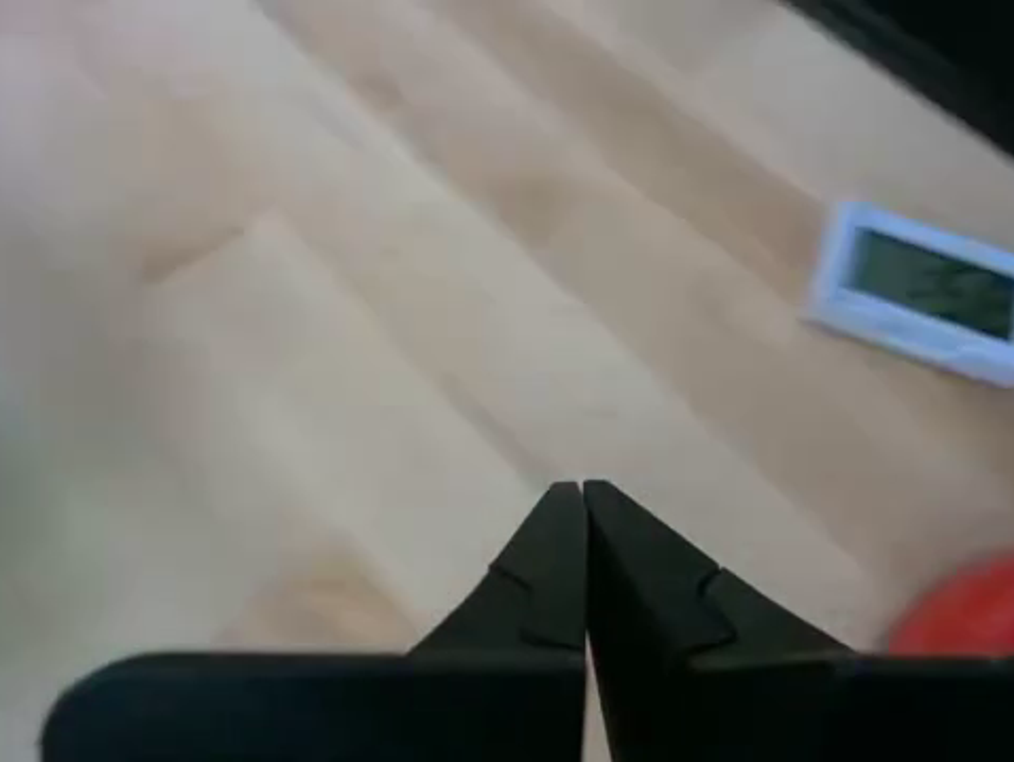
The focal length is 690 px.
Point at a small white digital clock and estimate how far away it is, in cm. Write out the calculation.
Pixel: (923, 291)
Endpoints: (922, 359), (960, 235)
Size in pixels = √((960 − 922)² + (359 − 235)²) = 130 px
Actual size ≈ 3.7 cm
Distance = focal length × actual size ÷ size in pixels = 690 × 3.7 ÷ 130 = 19.6 cm
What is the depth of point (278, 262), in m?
0.199
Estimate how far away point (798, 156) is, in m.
0.216
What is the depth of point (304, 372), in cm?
18.7
